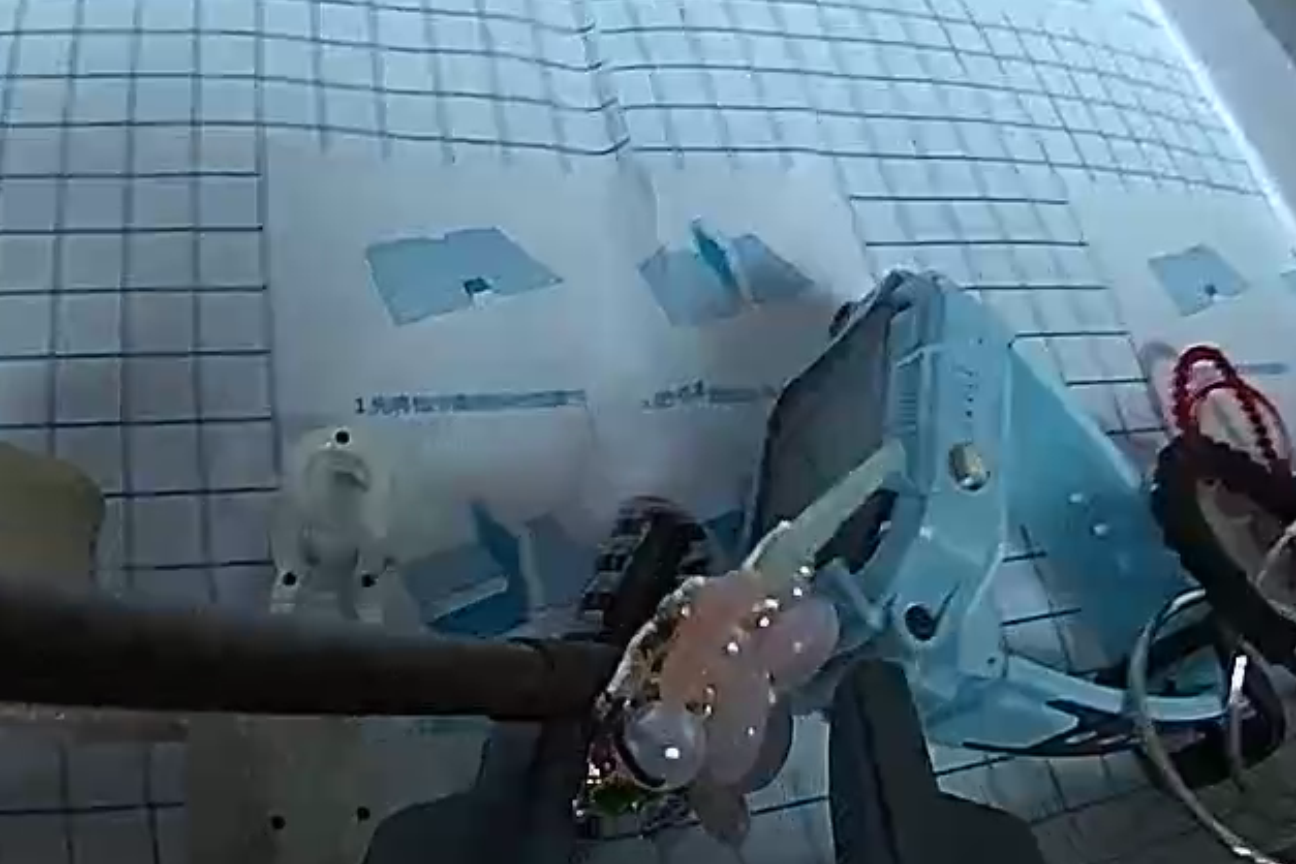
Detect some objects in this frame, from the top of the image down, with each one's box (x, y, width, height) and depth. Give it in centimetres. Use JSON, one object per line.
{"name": "light blue plastic device", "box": [754, 271, 435, 477], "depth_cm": 13.8}
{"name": "pink beaded hair clip", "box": [583, 442, 320, 399], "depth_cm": 12.0}

